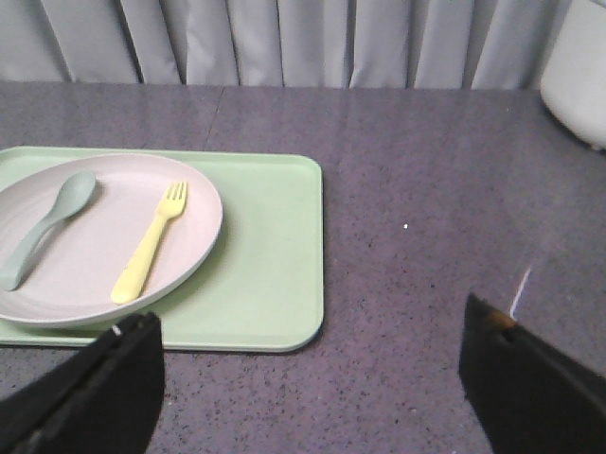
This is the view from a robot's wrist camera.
How far off is the plate at 96,255 from whoever took this picture?
[A] 25.3 cm
[B] 42.1 cm
Answer: [B] 42.1 cm
I want to know how far point 326,198 is from the plate at 96,255.
[A] 6.5 cm
[B] 23.0 cm
[C] 12.3 cm
Answer: [B] 23.0 cm
What's the distance from my viewpoint to point 87,307?
[A] 37.7 cm
[B] 17.2 cm
[C] 7.9 cm
Answer: [A] 37.7 cm
For this image, is the camera closer to point 92,428 or not, when compared with point 64,194?
[A] Yes
[B] No
Answer: [A] Yes
